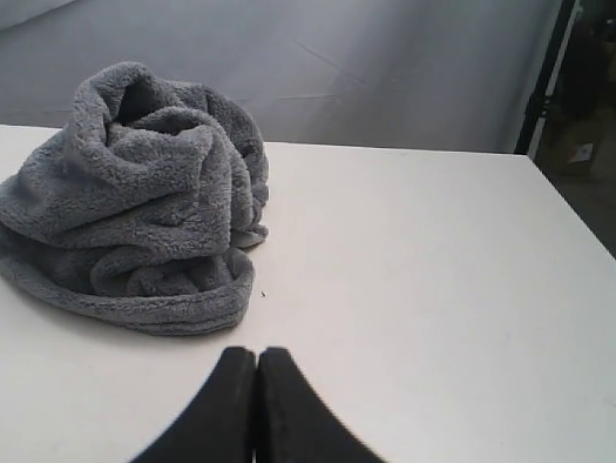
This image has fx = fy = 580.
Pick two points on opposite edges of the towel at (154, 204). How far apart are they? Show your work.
Actual span ≈ 19.6 cm
Edge pixels: (25, 161), (263, 240)
Apparent span = √((263 - 25)² + (240 - 161)²) = 251 px
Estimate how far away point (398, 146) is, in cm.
114.7
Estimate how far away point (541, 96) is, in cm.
106.3
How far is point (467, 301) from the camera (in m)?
0.442
